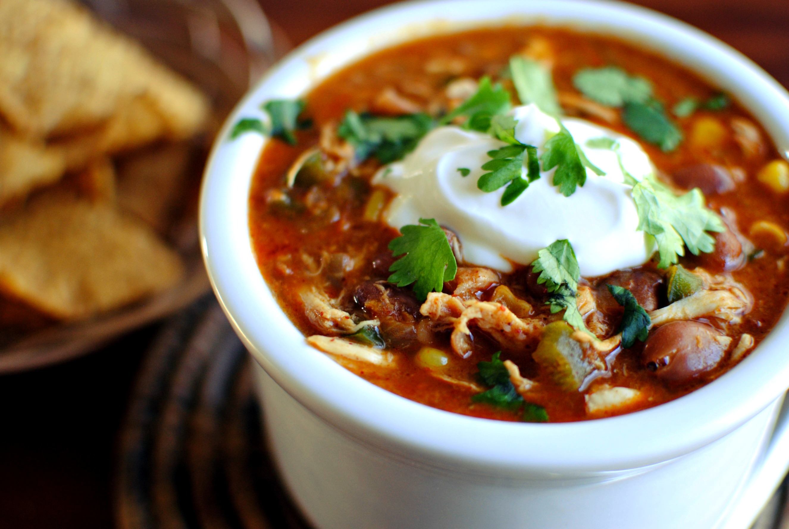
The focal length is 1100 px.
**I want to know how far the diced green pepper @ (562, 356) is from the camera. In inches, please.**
7.5

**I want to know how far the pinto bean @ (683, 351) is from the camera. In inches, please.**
7.5

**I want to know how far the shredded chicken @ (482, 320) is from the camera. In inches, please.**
7.7

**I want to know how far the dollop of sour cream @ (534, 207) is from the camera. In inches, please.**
8.2

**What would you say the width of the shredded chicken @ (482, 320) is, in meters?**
0.010

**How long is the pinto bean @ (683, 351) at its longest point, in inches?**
0.6

